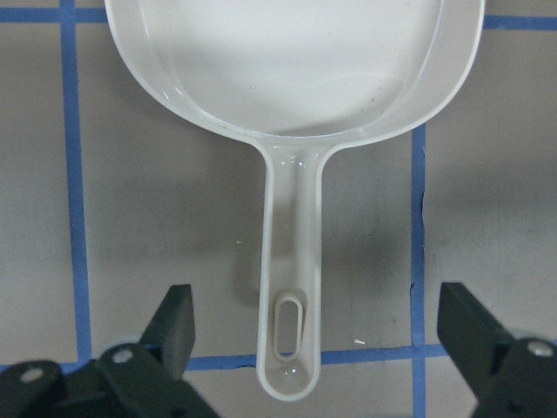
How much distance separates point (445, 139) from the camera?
302mm

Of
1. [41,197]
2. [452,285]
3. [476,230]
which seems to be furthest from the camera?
[476,230]

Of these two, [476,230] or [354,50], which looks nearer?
[354,50]

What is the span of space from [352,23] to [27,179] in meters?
0.244

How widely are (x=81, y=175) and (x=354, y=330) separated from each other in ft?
0.724

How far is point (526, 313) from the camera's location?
0.990ft

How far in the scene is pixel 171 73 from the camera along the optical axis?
264 millimetres

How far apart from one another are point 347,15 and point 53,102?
0.209 metres

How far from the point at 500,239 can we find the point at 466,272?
37mm

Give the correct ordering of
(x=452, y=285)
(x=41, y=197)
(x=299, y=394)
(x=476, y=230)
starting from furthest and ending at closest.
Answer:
(x=476, y=230), (x=41, y=197), (x=299, y=394), (x=452, y=285)

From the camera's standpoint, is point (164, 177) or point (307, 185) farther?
point (164, 177)

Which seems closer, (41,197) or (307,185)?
(307,185)

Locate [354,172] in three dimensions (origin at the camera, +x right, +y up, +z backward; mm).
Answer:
(53, 26, -294)

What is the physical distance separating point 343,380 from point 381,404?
33 millimetres

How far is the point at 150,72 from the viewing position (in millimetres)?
249

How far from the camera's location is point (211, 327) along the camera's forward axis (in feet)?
0.916

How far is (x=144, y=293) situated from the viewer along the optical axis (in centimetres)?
27.7

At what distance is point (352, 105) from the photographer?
276 mm

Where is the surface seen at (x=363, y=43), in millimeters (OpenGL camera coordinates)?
(55, 112, -274)

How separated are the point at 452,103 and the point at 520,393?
0.843ft

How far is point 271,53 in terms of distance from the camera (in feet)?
0.884

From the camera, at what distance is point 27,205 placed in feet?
0.889

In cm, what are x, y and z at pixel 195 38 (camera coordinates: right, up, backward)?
(-5.7, 11.1, -26.5)
